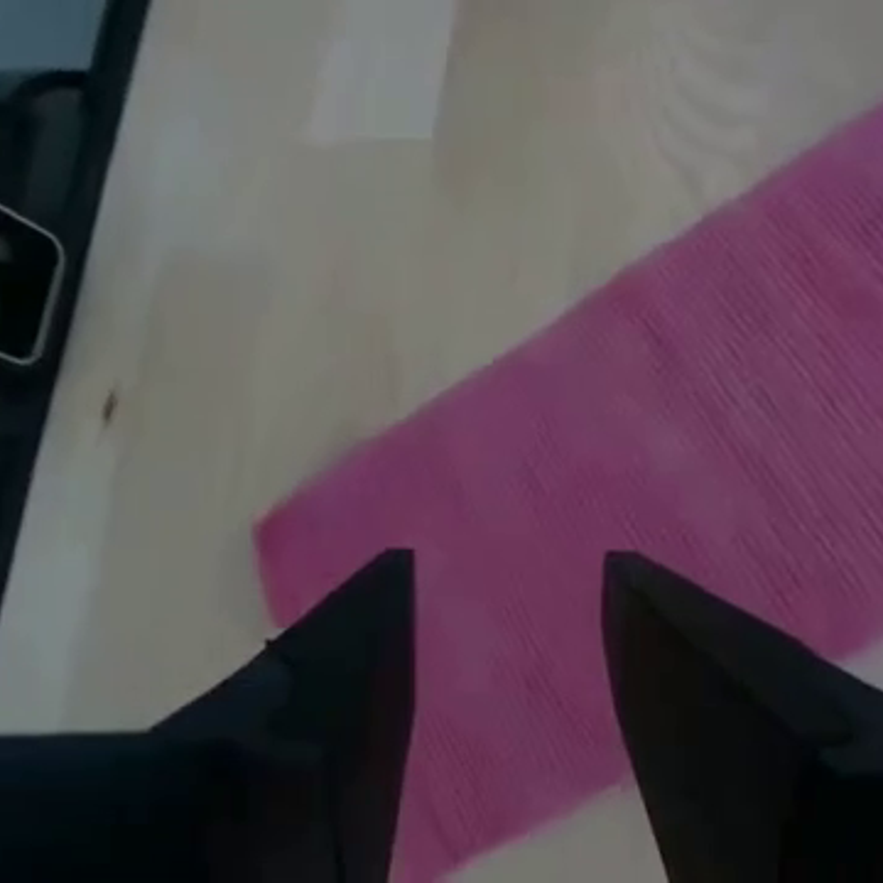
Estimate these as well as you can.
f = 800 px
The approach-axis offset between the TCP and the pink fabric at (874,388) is 6.9 cm.
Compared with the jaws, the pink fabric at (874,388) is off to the right.
